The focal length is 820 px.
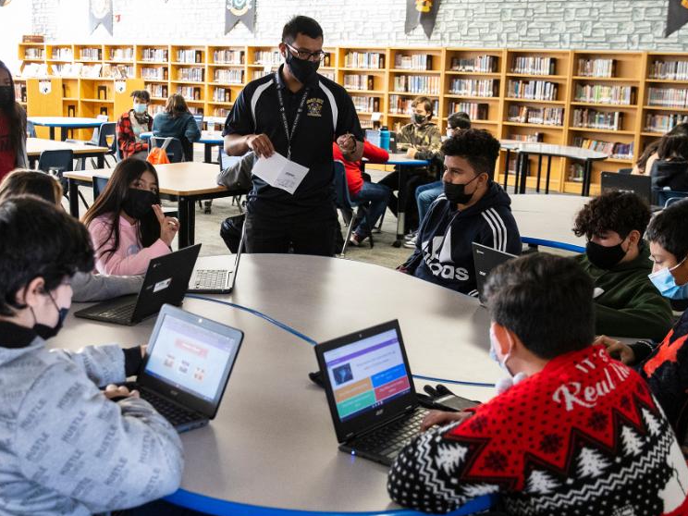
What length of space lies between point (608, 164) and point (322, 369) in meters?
9.25

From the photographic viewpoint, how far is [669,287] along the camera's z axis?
7.83 feet

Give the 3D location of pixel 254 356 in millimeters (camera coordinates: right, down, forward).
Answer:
(-228, 252, 2091)

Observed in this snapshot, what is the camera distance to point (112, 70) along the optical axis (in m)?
14.1

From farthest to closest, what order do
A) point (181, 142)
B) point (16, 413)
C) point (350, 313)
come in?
point (181, 142) > point (350, 313) > point (16, 413)

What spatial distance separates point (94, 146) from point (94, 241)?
5.30m

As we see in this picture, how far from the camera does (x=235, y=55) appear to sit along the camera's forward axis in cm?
1304

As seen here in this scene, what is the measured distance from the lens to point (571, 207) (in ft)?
15.6

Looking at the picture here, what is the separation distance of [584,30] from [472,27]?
5.10 feet

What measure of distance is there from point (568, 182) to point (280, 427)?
931 centimetres

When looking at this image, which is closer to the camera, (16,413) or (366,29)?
(16,413)

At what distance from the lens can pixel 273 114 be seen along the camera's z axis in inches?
136

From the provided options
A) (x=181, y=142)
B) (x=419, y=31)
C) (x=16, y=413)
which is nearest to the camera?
(x=16, y=413)

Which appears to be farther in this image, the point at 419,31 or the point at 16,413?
the point at 419,31

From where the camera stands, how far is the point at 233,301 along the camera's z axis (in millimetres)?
2594

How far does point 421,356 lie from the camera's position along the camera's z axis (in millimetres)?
2131

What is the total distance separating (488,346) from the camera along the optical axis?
225cm

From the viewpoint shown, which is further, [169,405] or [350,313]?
[350,313]

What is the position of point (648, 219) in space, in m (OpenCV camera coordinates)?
(0.99, -0.13, 2.63)

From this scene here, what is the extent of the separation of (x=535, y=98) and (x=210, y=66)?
5538 mm

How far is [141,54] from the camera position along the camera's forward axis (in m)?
14.2

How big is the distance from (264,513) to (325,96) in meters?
2.42

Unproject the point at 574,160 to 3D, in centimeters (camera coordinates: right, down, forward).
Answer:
(293, -124, 1028)
